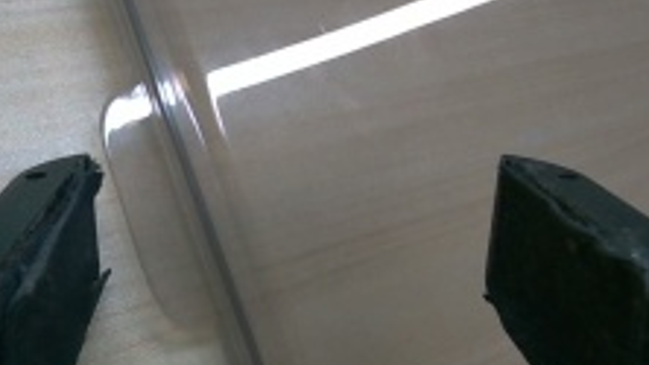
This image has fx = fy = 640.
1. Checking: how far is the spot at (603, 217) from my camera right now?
The camera is 0.076 m from the spot at (603, 217).
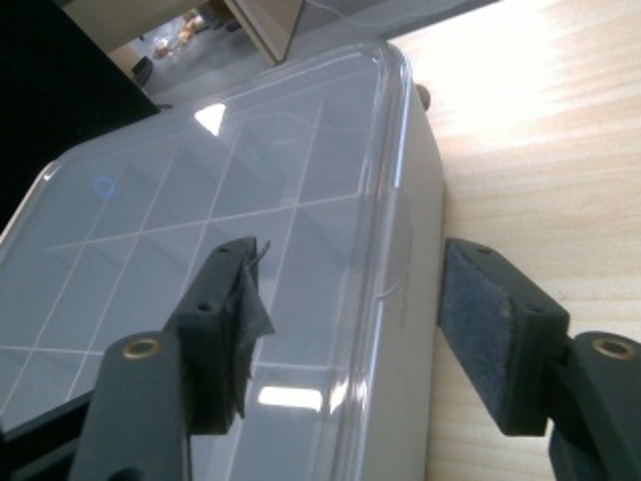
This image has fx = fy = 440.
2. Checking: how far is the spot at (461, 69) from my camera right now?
The camera is 0.284 m from the spot at (461, 69).
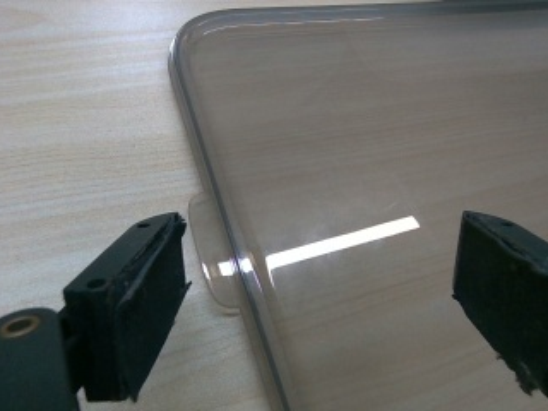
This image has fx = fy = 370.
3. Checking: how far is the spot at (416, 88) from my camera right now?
The camera is 0.227 m from the spot at (416, 88).
